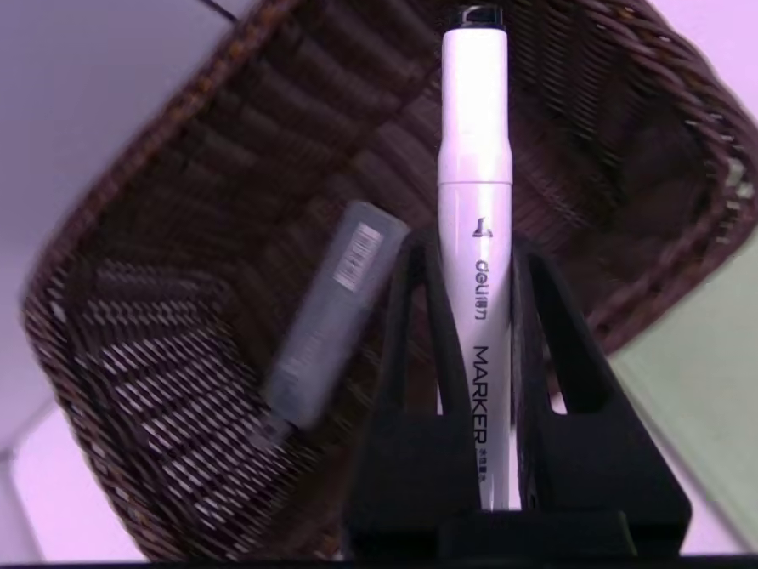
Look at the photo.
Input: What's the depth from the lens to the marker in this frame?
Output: About 0.118 m.
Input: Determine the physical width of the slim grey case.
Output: About 0.037 m.
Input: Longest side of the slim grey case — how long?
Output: About 0.148 m.
